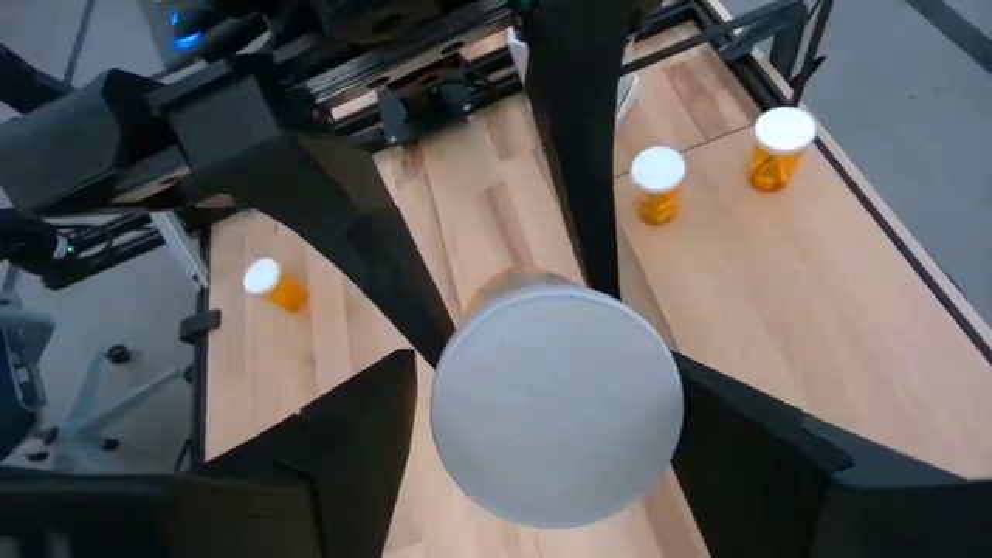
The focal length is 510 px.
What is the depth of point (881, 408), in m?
0.371
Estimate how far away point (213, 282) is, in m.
0.688
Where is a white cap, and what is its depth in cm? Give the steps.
Pixel: (554, 406)
Edge pixels: (439, 360), (673, 454)
Apparent size = √((673 - 439)² + (454 - 360)²) = 252 px
Physical size ≈ 4.6 cm
Depth = focal length · physical size / apparent size = 510 · 4.6 / 252 = 9.3 cm
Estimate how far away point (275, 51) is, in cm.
11.4
